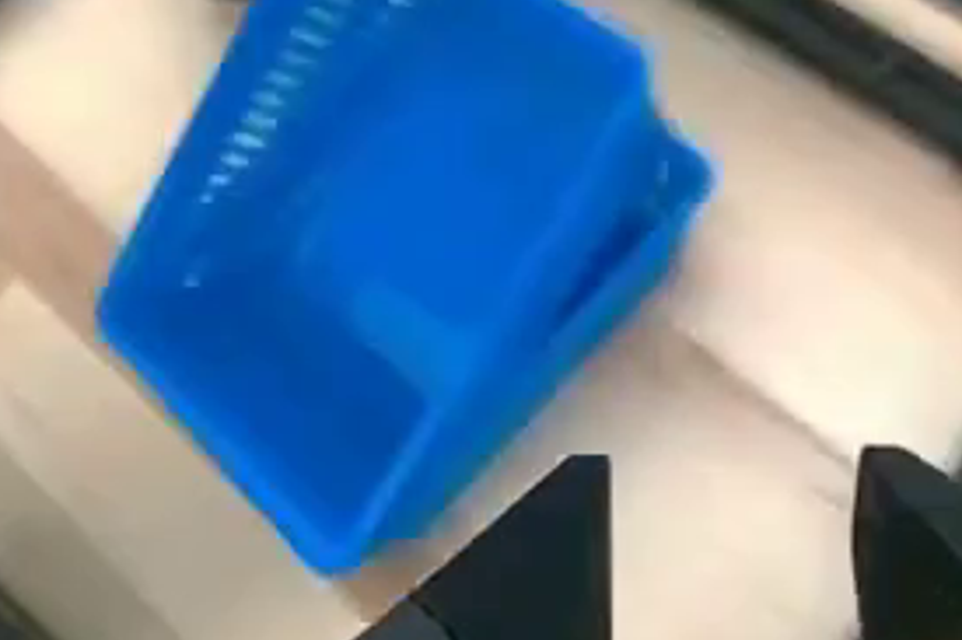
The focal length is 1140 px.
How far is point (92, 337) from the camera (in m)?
0.407
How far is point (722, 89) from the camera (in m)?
0.391
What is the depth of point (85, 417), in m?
0.397
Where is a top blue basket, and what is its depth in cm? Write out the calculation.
Location: (421, 208)
Edges: (192, 119), (569, 368)
Span in the image = sqrt((569 - 192)^2 + (368 - 119)^2) = 452 px
Real span: about 13.7 cm
Depth = focal length * real span / span in the image = 1140 * 13.7 / 452 = 34.6 cm
